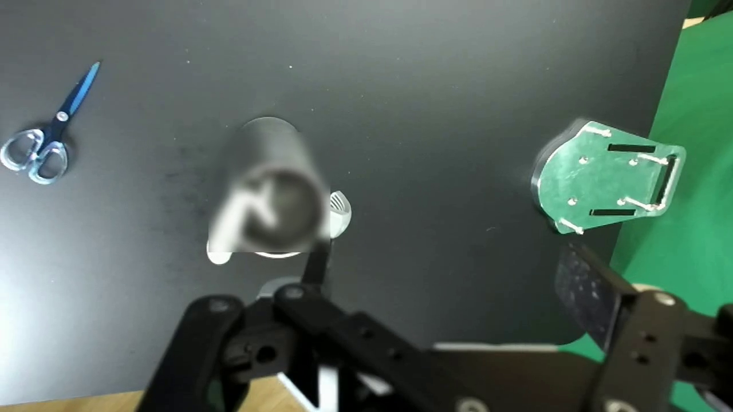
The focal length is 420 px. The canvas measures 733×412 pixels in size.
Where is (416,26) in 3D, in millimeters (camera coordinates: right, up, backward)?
(63, 242, -558)

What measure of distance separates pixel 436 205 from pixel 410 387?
59.7 cm

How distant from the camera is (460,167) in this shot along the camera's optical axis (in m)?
0.647

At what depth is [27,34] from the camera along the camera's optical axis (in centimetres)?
46.0

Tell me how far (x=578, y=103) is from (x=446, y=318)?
0.418 metres

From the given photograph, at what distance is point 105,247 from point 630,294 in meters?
0.611

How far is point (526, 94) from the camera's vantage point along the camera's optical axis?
633mm

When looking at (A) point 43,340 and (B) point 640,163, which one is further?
(B) point 640,163

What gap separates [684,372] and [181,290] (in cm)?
61.3

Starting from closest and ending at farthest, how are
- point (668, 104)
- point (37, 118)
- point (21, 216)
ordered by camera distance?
point (37, 118)
point (21, 216)
point (668, 104)

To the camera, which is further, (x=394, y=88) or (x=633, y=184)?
(x=633, y=184)

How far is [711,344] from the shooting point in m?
0.111

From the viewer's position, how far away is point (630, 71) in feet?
2.184

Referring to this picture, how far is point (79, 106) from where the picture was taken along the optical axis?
0.496 meters

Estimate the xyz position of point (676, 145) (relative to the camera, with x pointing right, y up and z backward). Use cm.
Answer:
(54.8, 11.3, -74.9)

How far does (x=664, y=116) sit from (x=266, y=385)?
4.702ft

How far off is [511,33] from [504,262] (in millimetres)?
372

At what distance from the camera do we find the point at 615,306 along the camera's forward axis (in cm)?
12.6

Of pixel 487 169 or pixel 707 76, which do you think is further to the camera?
pixel 707 76

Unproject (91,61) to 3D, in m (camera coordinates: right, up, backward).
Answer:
(-0.318, 0.169, -0.483)

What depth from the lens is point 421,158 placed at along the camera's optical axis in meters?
0.626

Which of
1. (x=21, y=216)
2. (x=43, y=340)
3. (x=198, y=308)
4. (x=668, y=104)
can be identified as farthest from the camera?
(x=668, y=104)

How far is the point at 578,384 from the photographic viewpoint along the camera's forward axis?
3.37 inches
